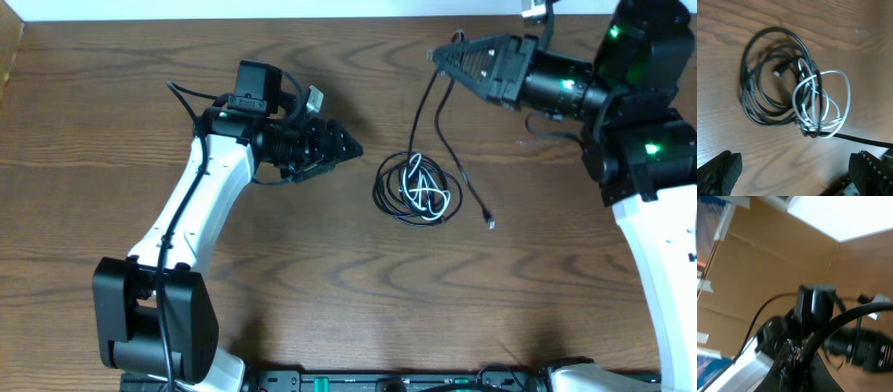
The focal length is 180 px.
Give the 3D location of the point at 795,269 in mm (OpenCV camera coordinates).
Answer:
(2, -133, 973)

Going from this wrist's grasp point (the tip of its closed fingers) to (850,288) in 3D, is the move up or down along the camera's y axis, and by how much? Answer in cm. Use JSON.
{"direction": "up", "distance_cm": 6.0}

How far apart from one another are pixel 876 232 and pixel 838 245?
11.29 inches

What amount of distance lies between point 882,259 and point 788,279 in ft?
1.57

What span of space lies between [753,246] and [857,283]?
0.53 metres

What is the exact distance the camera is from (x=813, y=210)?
82.4 cm

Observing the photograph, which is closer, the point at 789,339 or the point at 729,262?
the point at 789,339

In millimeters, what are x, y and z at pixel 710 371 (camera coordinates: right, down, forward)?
(-437, 403, 914)

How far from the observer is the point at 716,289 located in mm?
861

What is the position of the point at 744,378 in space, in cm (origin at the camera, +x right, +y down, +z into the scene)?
(-8.7, 14.6, 30.4)

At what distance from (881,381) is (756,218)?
2.795ft

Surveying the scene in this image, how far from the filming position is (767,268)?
0.92 meters

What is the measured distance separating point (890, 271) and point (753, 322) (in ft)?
2.23

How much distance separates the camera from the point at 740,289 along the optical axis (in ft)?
2.94

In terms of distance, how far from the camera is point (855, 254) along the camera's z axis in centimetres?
83.8

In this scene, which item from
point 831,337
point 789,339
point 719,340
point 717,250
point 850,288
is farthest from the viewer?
point 719,340

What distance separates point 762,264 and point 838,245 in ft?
1.49

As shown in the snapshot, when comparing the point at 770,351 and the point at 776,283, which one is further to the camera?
the point at 776,283

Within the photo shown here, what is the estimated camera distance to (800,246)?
0.96 m

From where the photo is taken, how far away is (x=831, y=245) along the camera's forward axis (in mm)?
1022

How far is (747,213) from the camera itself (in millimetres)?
863

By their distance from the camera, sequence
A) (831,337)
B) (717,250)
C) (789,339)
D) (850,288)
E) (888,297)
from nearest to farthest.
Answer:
(789,339) < (831,337) < (888,297) < (850,288) < (717,250)

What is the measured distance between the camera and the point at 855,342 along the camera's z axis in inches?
11.49

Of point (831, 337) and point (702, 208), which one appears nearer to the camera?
point (831, 337)

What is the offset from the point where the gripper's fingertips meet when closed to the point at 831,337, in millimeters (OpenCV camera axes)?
(65, 45, 225)

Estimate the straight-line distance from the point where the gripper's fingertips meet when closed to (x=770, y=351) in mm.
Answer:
218

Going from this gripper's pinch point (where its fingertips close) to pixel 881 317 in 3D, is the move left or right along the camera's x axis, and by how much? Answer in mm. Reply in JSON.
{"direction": "right", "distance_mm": 285}
